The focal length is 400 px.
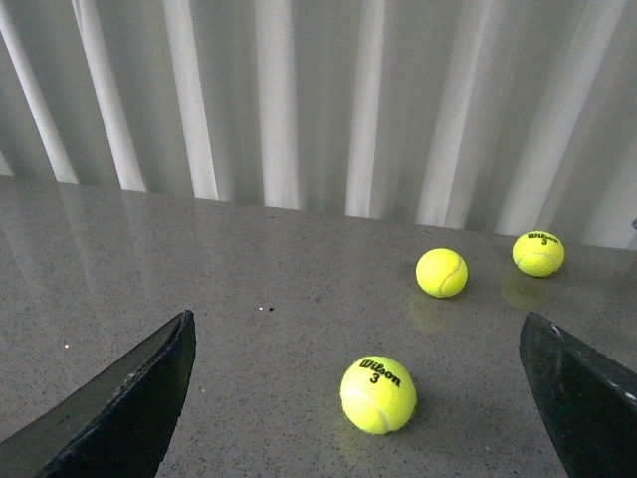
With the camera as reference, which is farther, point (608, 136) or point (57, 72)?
point (57, 72)

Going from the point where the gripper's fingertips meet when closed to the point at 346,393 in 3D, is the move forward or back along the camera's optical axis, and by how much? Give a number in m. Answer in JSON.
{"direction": "forward", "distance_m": 0.253}

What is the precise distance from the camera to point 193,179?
0.773 metres

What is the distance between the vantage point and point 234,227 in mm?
694

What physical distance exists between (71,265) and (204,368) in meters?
0.304

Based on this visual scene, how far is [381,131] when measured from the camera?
2.122 ft

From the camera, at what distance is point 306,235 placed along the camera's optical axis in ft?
2.230

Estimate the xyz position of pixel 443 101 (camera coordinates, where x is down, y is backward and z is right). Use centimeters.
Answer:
(-22.1, -60.7, 19.2)

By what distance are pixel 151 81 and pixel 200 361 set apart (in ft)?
1.657

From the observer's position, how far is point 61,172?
83.0cm

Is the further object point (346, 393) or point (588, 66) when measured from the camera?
point (588, 66)

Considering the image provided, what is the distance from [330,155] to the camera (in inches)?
27.10

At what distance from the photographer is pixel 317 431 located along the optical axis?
36.4cm

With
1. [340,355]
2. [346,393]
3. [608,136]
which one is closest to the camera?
[346,393]

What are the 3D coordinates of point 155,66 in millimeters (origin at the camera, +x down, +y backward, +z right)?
(-301, -664, -274)

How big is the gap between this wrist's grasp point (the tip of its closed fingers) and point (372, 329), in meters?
0.395

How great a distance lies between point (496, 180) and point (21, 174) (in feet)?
3.186

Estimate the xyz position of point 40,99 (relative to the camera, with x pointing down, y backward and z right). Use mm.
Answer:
(-273, -737, -521)

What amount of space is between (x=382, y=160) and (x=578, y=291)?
35.6cm

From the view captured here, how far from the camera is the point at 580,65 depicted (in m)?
0.548

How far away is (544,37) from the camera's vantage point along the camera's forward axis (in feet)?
1.773

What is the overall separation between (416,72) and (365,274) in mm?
312

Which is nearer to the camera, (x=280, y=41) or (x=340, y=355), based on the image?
(x=340, y=355)

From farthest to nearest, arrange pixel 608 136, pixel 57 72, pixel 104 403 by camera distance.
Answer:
pixel 57 72 → pixel 608 136 → pixel 104 403

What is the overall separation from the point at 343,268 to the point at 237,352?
0.709ft

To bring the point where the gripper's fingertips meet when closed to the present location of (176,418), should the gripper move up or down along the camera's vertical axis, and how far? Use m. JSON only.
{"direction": "down", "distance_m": 0.018}

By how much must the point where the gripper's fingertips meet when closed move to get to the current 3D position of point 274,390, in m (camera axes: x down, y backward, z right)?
(0.126, -0.300, -0.054)
